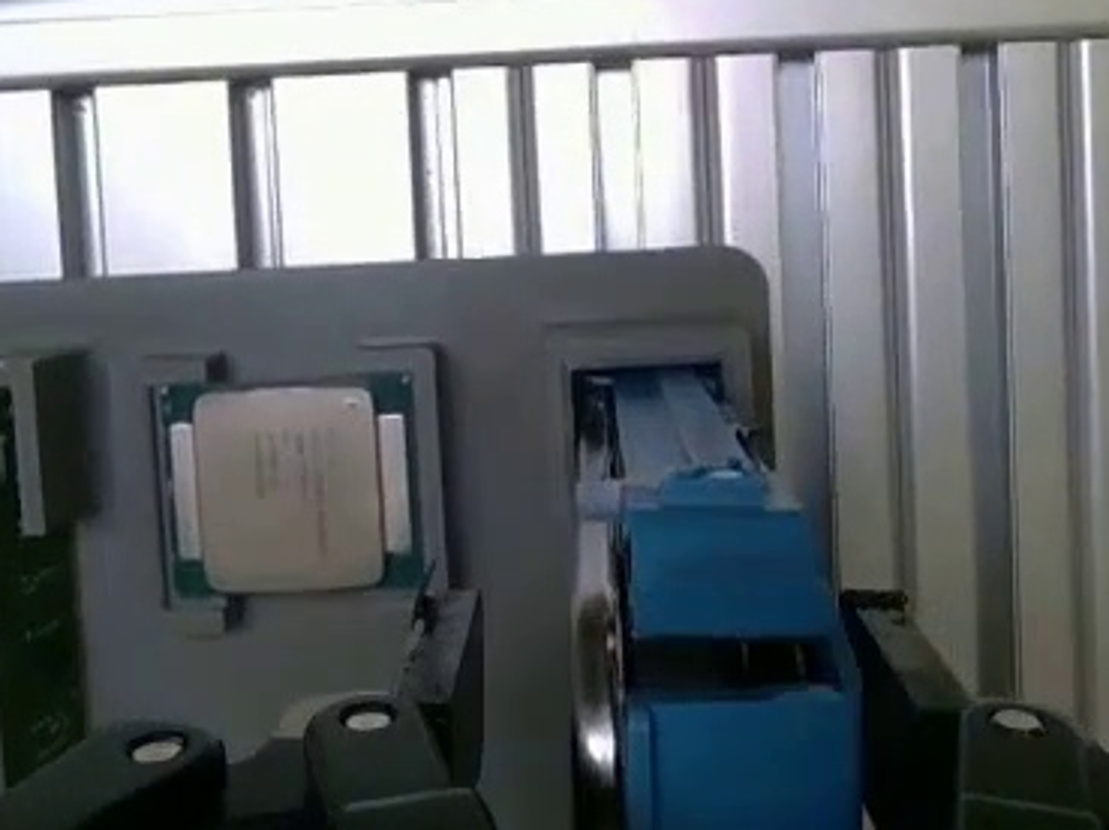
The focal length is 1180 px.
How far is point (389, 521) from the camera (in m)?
0.241
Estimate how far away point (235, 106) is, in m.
0.260
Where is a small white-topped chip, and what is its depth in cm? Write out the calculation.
Pixel: (284, 455)
Edges: (283, 390), (294, 592)
Span in pixels = sqrt((294 - 283)^2 + (592 - 390)^2) = 202 px
Real span ≈ 4.2 cm
Distance from the camera = focal length * real span / span in pixels = 1180 * 4.2 / 202 = 24.5 cm
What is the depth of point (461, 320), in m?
0.252
